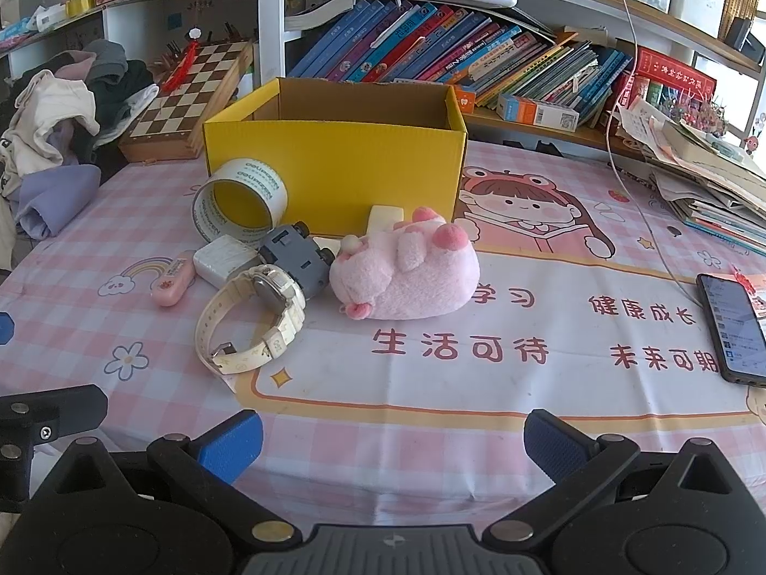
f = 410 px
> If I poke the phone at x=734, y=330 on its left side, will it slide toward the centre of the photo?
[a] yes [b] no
[b]
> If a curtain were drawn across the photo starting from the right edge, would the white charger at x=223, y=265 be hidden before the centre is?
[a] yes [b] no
[b]
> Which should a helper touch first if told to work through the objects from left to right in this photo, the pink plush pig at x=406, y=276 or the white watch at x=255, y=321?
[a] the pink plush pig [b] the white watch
[b]
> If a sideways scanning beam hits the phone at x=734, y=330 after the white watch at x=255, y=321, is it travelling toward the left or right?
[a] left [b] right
[b]
